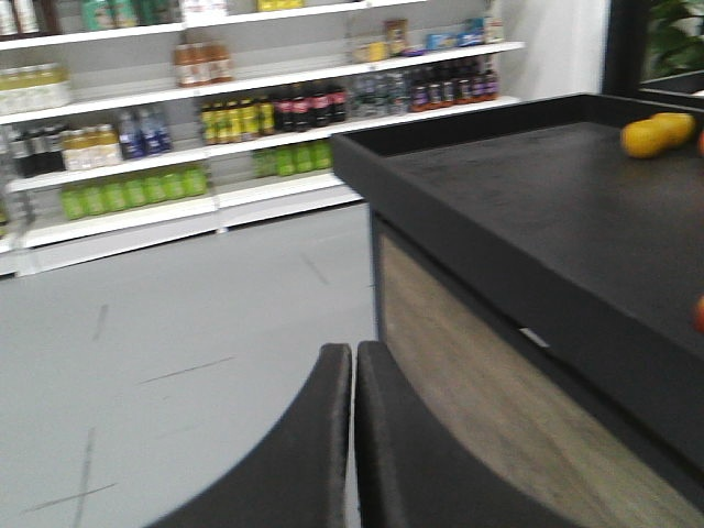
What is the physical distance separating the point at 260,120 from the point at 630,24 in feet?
6.492

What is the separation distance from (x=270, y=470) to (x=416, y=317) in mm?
1116

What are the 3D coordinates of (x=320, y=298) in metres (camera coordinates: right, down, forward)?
(-0.111, 0.200, 2.135)

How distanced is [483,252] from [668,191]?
44.8 cm

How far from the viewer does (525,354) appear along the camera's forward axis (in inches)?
30.40

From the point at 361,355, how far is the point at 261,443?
37 millimetres

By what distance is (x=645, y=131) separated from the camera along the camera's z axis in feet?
3.570

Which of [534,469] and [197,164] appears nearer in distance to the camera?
[534,469]

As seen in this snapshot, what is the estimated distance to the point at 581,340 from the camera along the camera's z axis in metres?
0.546

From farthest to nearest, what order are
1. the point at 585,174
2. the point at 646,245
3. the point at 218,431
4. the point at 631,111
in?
the point at 218,431, the point at 631,111, the point at 585,174, the point at 646,245

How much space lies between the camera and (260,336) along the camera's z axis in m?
1.929

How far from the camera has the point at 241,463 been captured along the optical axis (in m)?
0.071

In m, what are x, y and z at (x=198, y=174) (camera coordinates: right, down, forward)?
(-0.811, -0.398, 2.944)

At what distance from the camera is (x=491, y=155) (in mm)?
1233

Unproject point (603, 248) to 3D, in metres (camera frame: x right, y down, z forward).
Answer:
(0.352, 0.000, 0.757)

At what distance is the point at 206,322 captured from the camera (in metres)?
2.047

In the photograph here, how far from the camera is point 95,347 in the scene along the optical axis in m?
1.979

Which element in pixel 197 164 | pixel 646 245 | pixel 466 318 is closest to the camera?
pixel 646 245

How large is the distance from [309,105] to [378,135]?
1788 mm

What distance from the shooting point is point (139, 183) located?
285.5cm

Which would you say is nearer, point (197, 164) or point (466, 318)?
point (466, 318)

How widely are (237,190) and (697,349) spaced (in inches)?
109.35

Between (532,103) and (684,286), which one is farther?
(532,103)
